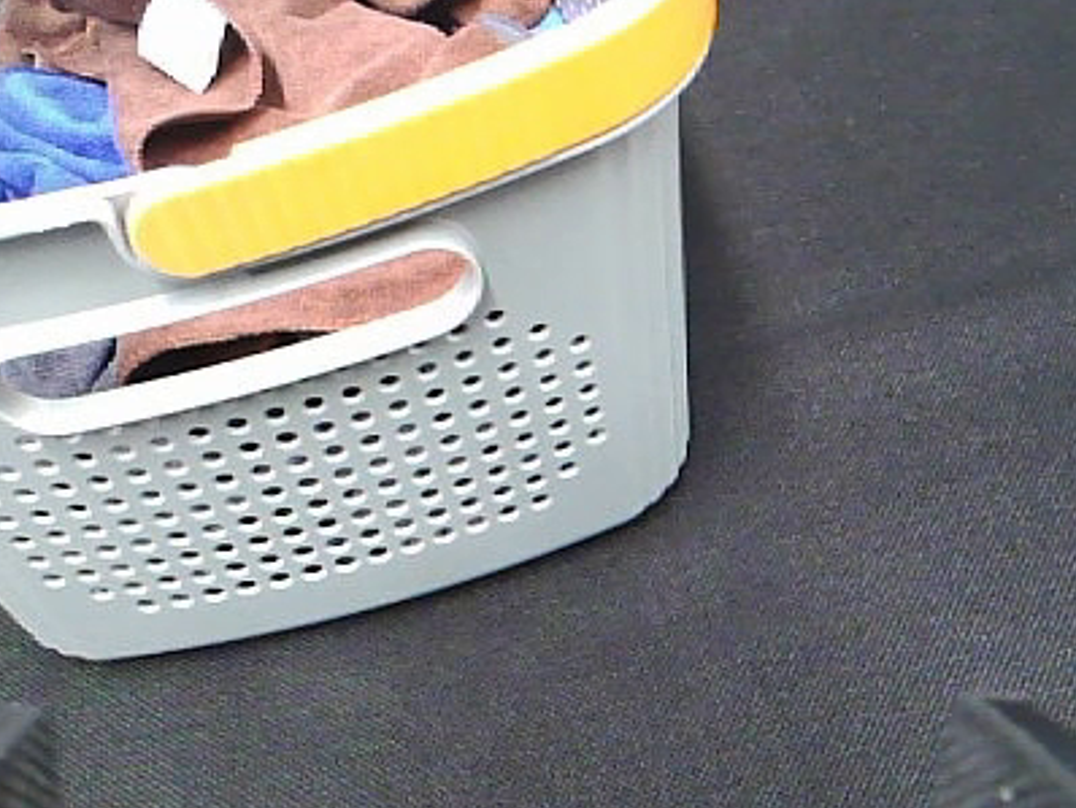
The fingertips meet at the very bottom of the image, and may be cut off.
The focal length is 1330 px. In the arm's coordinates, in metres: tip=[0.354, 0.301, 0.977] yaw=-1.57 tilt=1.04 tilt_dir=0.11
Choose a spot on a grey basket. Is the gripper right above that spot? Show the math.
Grey basket: at (339, 479)
Spot straight below the gripper: below the image
Gap right in the image ≈ -0.072 m
Gap up in the image ≈ 0.174 m
Image right, in the arm's axes = (cos(yaw), sin(yaw)) = (cos(-1.57), sin(-1.57)) = (0.001, -1.000)
Image up, in the arm's axes = (-sin(yaw), cos(yaw)) = (1.000, 0.001)
Move = gap right × image right + gap up × image up = -0.072 × (0.001, -1.000) + 0.174 × (1.000, 0.001) = (0.174, 0.072) m
Goal = tip + move = (0.354, 0.301) + (0.174, 0.072) = (0.528, 0.373) m
Length of the move = √(0.174² + 0.072²) = 0.188 m
Lined up (within 0.02 m)? 0.188 ≥ 0.02, so no
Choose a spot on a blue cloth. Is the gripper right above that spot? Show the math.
Blue cloth: at (25, 128)
Spot straight below the gripper: below the image
Gap right in the image ≈ -0.199 m
Gap up in the image ≈ 0.345 m
Image right, in the arm's axes = (cos(yaw), sin(yaw)) = (cos(-1.57), sin(-1.57)) = (0.001, -1.000)
Image up, in the arm's axes = (-sin(yaw), cos(yaw)) = (1.000, 0.001)
Move = gap right × image right + gap up × image up = -0.199 × (0.001, -1.000) + 0.345 × (1.000, 0.001) = (0.345, 0.199) m
Goal = tip + move = (0.354, 0.301) + (0.345, 0.199) = (0.699, 0.500) m
Length of the move = √(0.345² + 0.199²) = 0.398 m
Lined up (within 0.02 m)? 0.398 ≥ 0.02, so no
